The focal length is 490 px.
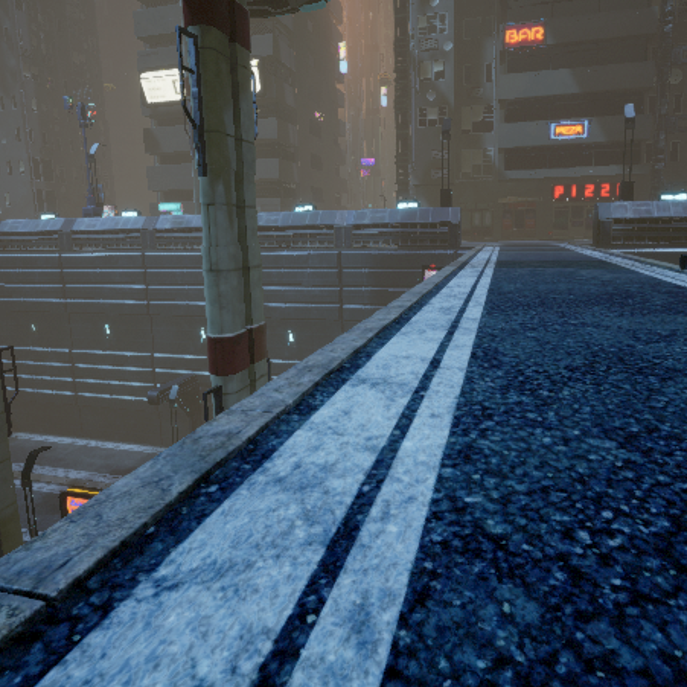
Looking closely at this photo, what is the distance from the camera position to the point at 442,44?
30.9 metres

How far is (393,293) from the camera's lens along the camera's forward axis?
24695mm

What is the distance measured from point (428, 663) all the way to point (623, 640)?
1.42 feet

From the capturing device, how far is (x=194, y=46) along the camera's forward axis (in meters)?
11.7

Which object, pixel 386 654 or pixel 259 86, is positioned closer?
pixel 386 654

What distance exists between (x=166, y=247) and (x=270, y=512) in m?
29.7

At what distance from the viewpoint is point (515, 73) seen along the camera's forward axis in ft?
94.1

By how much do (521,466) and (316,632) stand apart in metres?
1.02

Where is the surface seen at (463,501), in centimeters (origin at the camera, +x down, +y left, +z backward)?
(52, -41, -164)

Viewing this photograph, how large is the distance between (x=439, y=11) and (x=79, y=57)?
41.7 meters

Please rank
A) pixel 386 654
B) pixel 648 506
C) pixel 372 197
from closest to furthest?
pixel 386 654 → pixel 648 506 → pixel 372 197

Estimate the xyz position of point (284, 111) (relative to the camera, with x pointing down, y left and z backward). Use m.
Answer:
(-18.93, 4.72, -38.55)

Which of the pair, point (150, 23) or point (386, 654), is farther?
point (150, 23)

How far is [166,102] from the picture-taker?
38377mm

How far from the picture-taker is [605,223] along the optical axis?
69.4 feet

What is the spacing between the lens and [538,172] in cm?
2962

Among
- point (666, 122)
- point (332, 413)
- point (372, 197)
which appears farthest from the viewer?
point (372, 197)

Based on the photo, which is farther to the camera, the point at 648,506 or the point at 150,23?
the point at 150,23

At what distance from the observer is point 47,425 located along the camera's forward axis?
3452cm

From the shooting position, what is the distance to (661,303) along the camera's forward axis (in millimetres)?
5290

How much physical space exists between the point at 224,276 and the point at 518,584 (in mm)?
12765

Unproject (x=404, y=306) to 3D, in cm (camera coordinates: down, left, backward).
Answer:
(-44, -71, -551)

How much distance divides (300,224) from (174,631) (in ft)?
84.9
